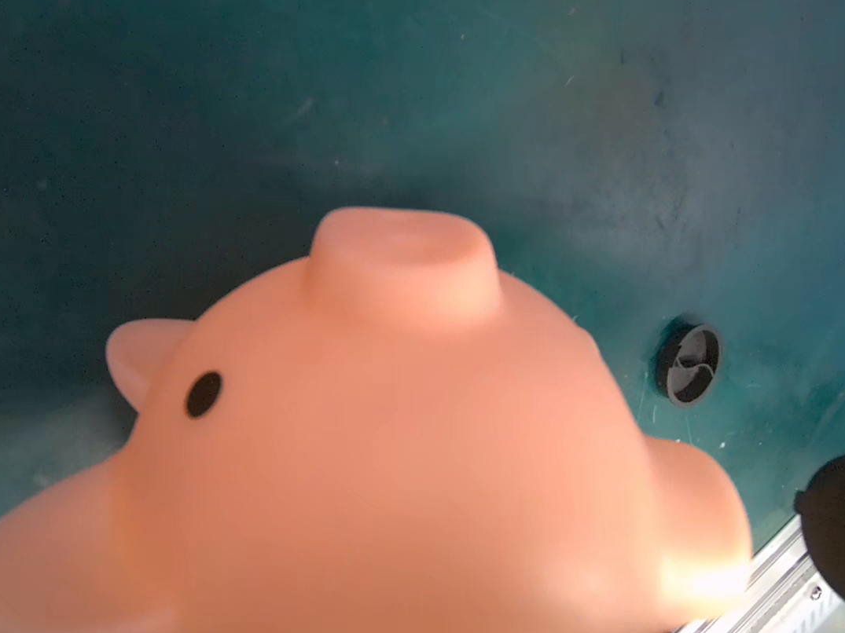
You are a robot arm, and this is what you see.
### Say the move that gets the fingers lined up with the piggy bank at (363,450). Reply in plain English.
0.1 inches to the left and 1.6 inches up, then it's aligned.

